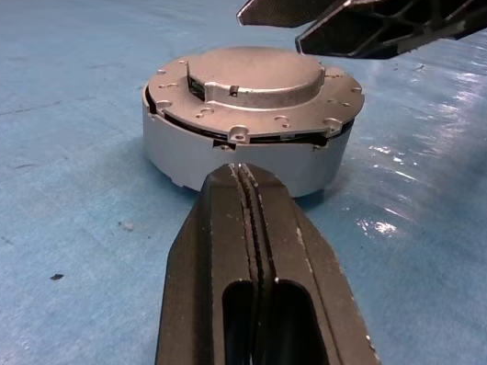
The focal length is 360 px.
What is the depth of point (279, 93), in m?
0.131
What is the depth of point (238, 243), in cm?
6.6
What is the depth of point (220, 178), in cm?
8.4
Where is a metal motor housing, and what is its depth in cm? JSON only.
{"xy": [239, 145], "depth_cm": 12.4}
